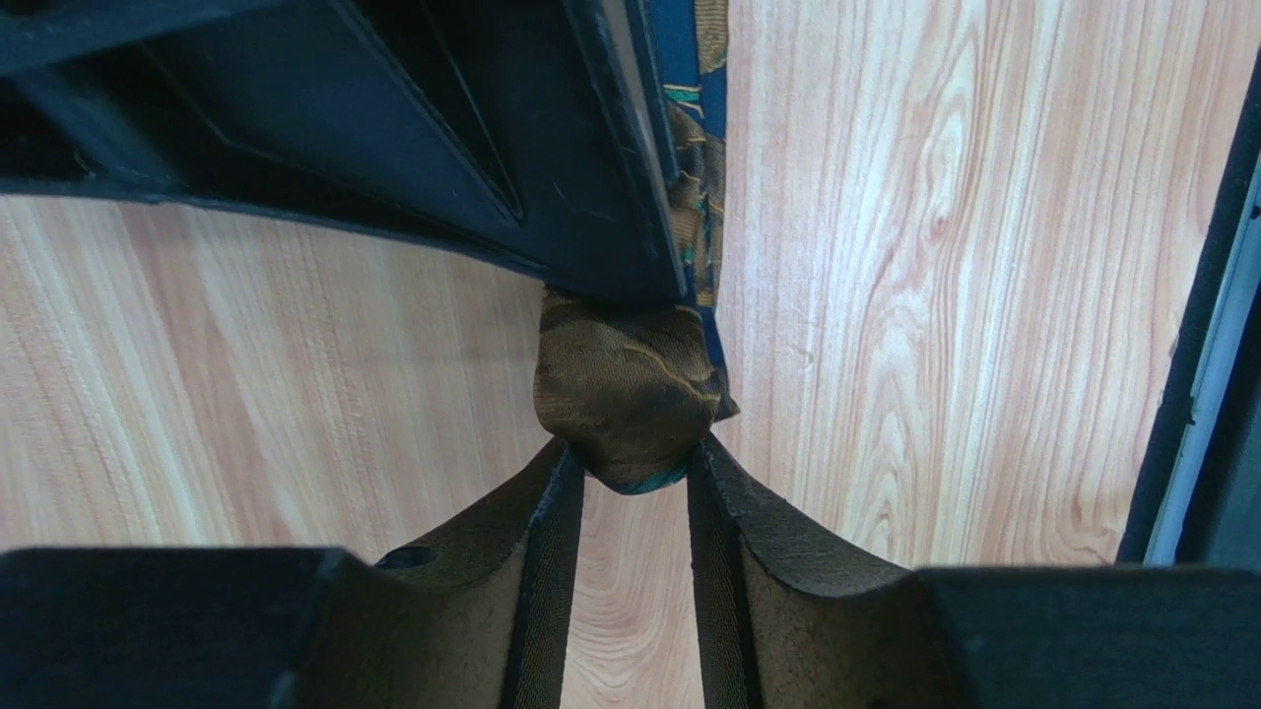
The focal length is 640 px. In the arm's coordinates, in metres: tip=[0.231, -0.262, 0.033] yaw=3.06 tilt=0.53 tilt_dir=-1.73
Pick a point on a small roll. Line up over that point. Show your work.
Small roll: at (622, 387)
Spot straight below the gripper: (636, 442)
Offset right in the picture ≈ -0.004 m
Offset up in the picture ≈ 0.023 m
Picture right, in the arm's axes = (cos(yaw), sin(yaw)) = (cos(3.06), sin(3.06)) = (-0.997, 0.082)
Picture up, in the arm's axes = (-sin(yaw), cos(yaw)) = (-0.082, -0.997)
Move = offset right × picture right + offset up × picture up = -0.004 × (-0.997, 0.082) + 0.023 × (-0.082, -0.997) = (0.002, -0.023) m
New position = tip + move = (0.231, -0.262) + (0.002, -0.023) = (0.233, -0.285) m
Length of the move = √(0.002² + (-0.023)²) = 0.023 m
Lined up before moving (within 0.02 m)? 0.023 ≥ 0.02, so no
